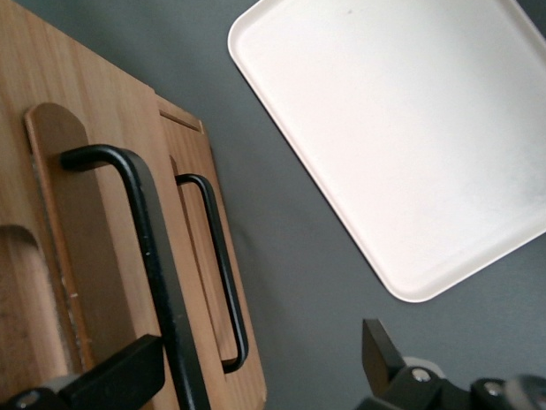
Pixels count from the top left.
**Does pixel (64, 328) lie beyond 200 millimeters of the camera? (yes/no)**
No

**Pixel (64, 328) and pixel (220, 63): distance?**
346 millimeters

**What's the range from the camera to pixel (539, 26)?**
348 millimeters

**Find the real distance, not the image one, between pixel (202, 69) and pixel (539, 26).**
367 millimeters

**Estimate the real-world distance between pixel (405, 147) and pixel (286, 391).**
321 millimeters

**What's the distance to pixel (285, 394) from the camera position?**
410 millimeters

